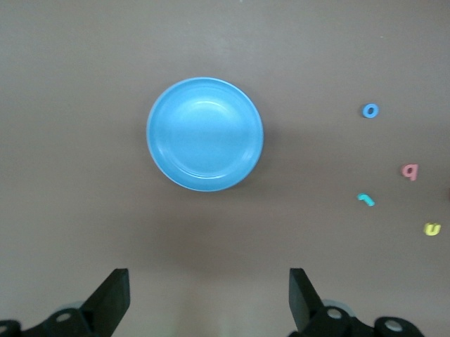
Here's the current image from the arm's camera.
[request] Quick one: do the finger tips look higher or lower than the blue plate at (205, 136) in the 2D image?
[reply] Lower.
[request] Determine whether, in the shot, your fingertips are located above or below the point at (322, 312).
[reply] Above.
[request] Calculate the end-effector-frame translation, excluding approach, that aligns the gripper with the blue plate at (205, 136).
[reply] Left by 2.9 cm, then up by 9.6 cm.
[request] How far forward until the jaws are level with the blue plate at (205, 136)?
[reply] About 33.1 cm.
